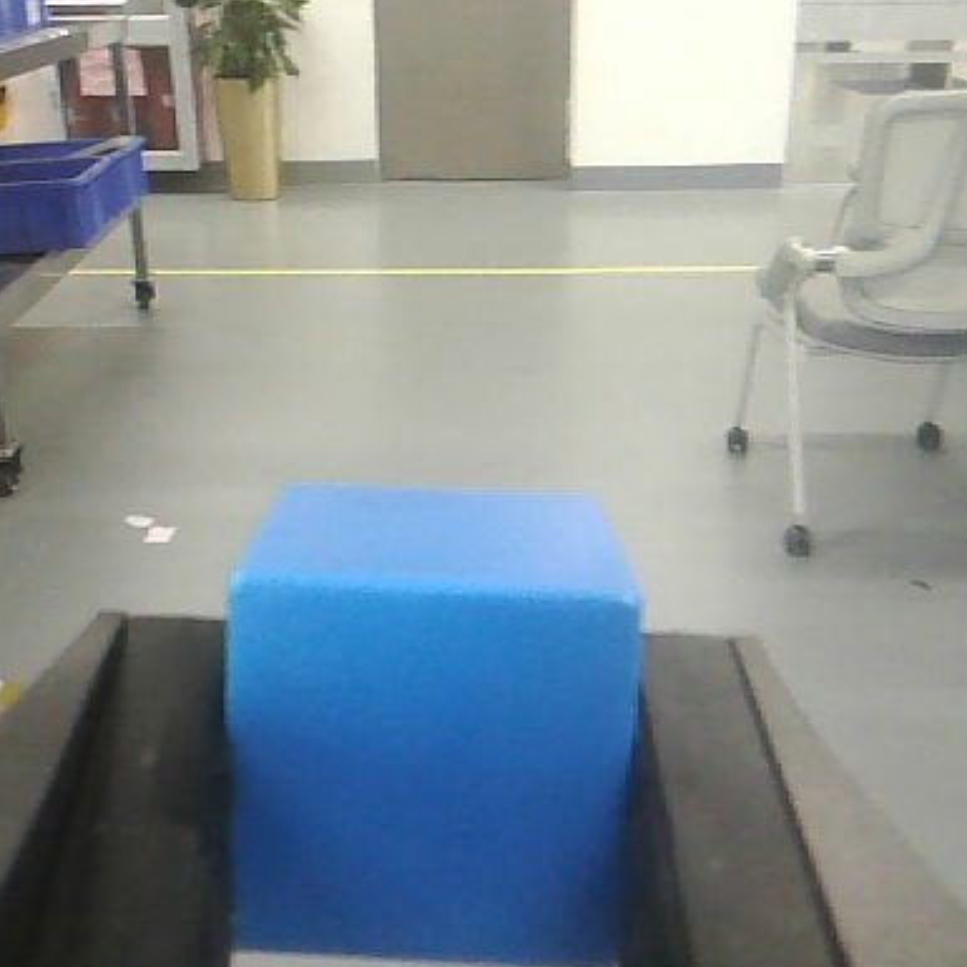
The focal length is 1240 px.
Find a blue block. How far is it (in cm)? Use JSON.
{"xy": [435, 641], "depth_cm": 9.5}
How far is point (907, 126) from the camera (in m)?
2.021
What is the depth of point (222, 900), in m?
0.091
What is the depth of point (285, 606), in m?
0.095
